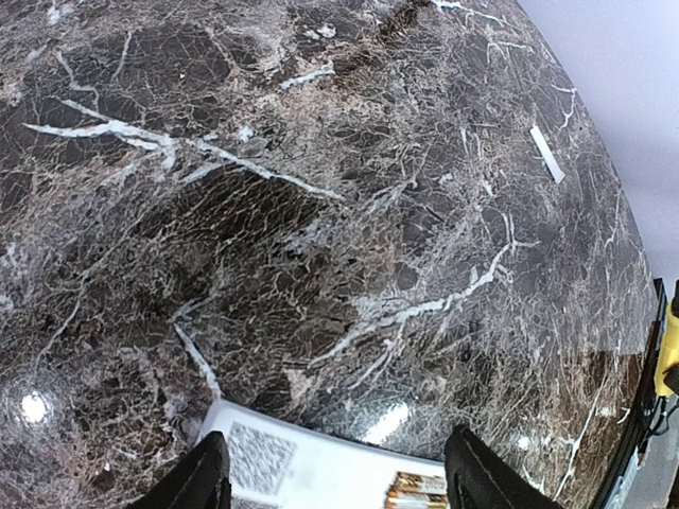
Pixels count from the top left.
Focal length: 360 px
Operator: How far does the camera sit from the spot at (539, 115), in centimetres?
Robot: 34.0cm
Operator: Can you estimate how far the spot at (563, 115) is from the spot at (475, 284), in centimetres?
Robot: 32.5cm
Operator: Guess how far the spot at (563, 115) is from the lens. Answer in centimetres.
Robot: 38.1cm
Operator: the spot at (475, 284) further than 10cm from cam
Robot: yes
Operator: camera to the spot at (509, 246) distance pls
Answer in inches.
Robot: 10.1in
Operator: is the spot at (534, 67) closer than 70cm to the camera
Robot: yes
